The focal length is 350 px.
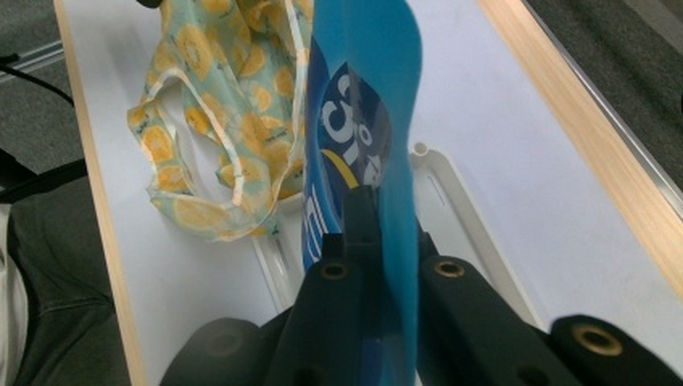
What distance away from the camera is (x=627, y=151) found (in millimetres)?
402

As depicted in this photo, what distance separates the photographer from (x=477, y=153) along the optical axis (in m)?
0.389

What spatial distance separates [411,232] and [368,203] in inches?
1.22

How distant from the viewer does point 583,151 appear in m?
0.401

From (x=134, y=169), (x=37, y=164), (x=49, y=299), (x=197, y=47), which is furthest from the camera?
(x=37, y=164)

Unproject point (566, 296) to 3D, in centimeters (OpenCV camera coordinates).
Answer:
(22.2, 10.3, 34.3)

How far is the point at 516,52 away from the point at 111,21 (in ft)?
1.723

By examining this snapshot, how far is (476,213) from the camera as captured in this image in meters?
0.334

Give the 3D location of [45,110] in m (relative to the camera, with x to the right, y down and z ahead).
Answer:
(-1.010, -0.282, 1.190)

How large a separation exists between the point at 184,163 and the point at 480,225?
1.045ft

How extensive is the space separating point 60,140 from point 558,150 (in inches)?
55.53

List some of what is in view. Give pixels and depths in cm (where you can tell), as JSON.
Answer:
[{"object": "bag", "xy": [218, 105], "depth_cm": 31.3}, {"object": "pouch", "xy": [363, 79]}]

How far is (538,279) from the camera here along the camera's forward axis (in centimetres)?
34.9

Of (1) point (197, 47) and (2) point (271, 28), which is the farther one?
(2) point (271, 28)

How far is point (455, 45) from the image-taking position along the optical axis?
1.414ft

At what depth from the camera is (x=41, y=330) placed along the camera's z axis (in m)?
0.432

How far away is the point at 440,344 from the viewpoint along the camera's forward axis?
64 millimetres

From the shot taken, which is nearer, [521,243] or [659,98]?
[521,243]
